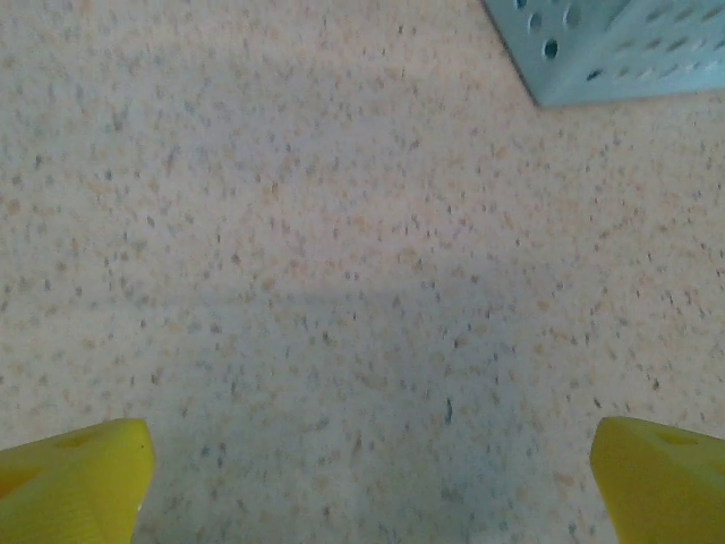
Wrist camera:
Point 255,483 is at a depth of 0.126 meters.
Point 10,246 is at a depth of 0.134 meters.
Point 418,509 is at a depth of 0.133 meters.
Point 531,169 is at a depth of 0.192 meters.
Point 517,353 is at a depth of 0.159 meters.
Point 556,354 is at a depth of 0.163 meters.
